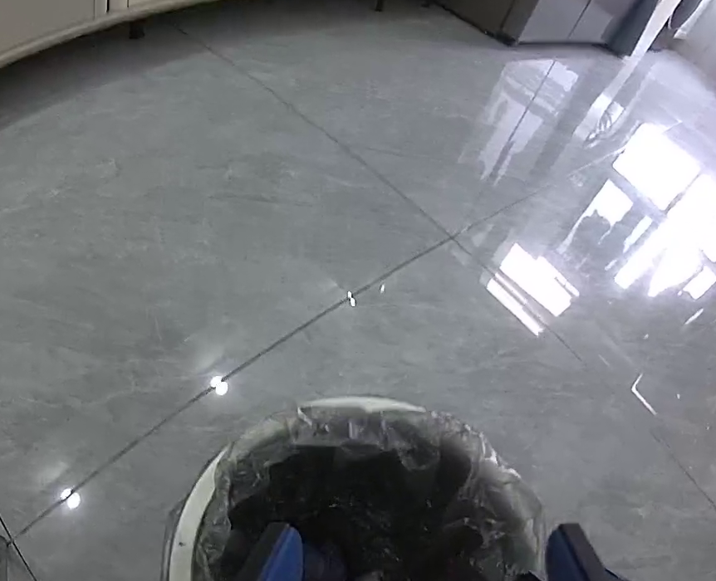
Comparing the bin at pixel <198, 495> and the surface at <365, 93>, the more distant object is the surface at <365, 93>.
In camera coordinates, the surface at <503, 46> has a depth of 165.0 cm.
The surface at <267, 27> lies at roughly 129.5 cm from the camera.
